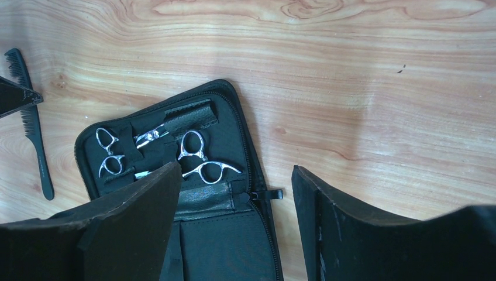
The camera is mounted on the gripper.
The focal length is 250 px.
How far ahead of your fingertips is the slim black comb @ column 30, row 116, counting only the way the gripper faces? 15.5 centimeters.
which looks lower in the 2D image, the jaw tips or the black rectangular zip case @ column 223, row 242 The black rectangular zip case @ column 223, row 242.
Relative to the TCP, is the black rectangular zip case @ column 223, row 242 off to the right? No.
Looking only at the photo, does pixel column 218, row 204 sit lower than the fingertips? Yes.
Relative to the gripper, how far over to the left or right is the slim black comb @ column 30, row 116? 28.6 centimeters to the left.
